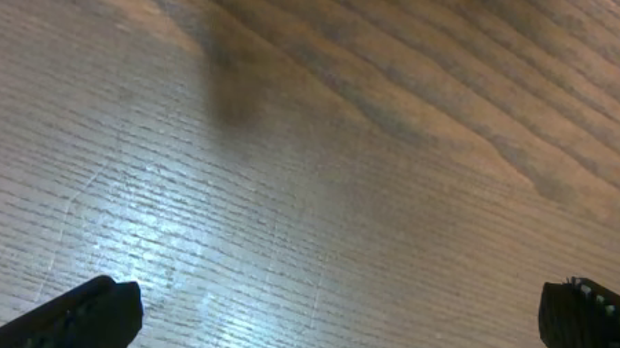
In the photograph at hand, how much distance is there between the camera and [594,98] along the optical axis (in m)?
0.198

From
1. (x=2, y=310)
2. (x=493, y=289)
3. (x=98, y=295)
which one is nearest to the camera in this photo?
(x=98, y=295)

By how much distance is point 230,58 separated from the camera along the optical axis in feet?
0.586

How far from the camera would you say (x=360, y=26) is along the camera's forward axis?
0.181 meters

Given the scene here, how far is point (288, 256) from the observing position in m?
0.201

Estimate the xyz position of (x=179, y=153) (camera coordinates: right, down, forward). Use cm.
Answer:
(-5.2, -0.9, 18.6)

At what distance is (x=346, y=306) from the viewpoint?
210 millimetres

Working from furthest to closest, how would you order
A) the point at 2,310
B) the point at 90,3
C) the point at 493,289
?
the point at 493,289
the point at 2,310
the point at 90,3

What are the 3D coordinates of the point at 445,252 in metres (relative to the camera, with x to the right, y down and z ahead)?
(0.064, 0.037, 0.209)

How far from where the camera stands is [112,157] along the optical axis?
184mm

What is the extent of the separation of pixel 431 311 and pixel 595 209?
3.78 inches

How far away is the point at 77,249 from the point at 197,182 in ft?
0.182

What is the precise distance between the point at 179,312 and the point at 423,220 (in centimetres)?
11.5

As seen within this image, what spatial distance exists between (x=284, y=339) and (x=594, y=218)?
16.2cm

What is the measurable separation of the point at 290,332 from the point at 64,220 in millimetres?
107

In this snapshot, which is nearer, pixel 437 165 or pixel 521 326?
pixel 437 165

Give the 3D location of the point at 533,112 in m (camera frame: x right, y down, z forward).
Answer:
(0.103, -0.028, 0.197)

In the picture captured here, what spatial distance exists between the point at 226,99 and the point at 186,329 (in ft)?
0.337

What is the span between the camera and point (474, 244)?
8.26 inches

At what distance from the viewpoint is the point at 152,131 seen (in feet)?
0.600

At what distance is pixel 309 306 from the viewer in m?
0.208

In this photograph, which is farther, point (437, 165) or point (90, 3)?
point (437, 165)
